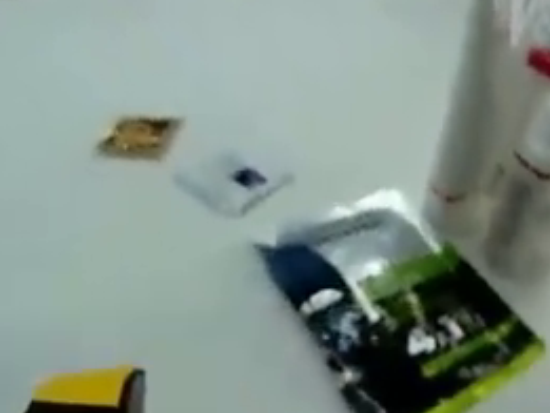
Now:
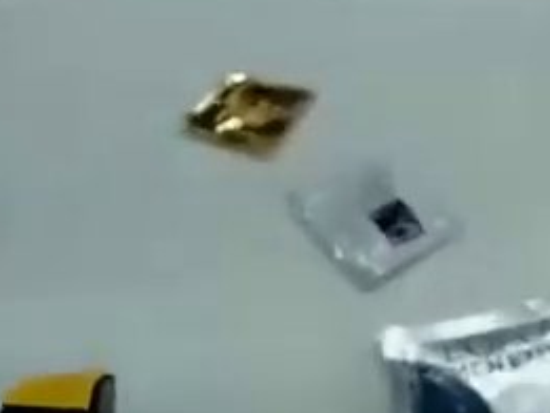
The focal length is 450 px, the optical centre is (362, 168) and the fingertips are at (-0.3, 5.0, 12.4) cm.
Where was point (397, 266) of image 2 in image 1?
[254, 200]
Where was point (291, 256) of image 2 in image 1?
[184, 207]
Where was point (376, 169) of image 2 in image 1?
[231, 153]
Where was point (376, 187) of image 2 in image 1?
[232, 162]
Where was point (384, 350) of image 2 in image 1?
[253, 245]
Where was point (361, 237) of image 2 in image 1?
[227, 189]
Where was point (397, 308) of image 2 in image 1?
[257, 223]
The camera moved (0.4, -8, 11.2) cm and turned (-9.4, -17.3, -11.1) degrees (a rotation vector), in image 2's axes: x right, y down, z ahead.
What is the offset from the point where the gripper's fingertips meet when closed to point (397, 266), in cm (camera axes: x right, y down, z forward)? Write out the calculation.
Same point in image 1: (254, 200)
Lens distortion: small
With the camera's turn undone = (254, 200) rotated by (9.4, 17.3, 11.1) degrees = (394, 118)
Disparity in y = 118 - 266 = -148 px
Pixels from centre = 118 - 168 = -50 px
Depth = (focal length · move down - pixels from centre · move ahead) / disparity = (450 · (-8) - (-50) · 11.2) / (-148) = (-3600 - (-560)) / (-148) = -3040 / (-148) = 20.5 cm
Right of the camera = (x - centre x) · depth / focal length = (397 - 362) · 20.5 / 450 = 1.6 cm
Down from the camera = (y - centre y) · depth / focal length = (266 - 168) · 20.5 / 450 = 4.5 cm
From the fingertips = (right, down, depth) - fingertips = (1.6, 4.5, 20.5) - (-0.3, 5.0, 12.4) = (1.9, -0.5, 8.1) cm
Between the fingers? no
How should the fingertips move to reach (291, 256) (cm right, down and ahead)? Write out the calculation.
Same point in image 1: (184, 207)
Lens distortion: small
With the camera's turn undone = (184, 207) rotated by (9.4, 17.3, 11.1) degrees = (330, 113)
Disparity in y = 113 - 256 = -143 px
Pixels from centre = 113 - 168 = -55 px
Depth = (focal length · move down - pixels from centre · move ahead) / disparity = (450 · (-8) - (-55) · 11.2) / (-143) = (-3600 - (-616)) / (-143) = -2984 / (-143) = 20.9 cm
Right of the camera = (x - centre x) · depth / focal length = (291 - 362) · 20.9 / 450 = -3.3 cm
Down from the camera = (y - centre y) · depth / focal length = (256 - 168) · 20.9 / 450 = 4.1 cm
From the fingertips = (right, down, depth) - fingertips = (-3.3, 4.1, 20.9) - (-0.3, 5.0, 12.4) = (-3.0, -0.9, 8.5) cm
Between the fingers? no
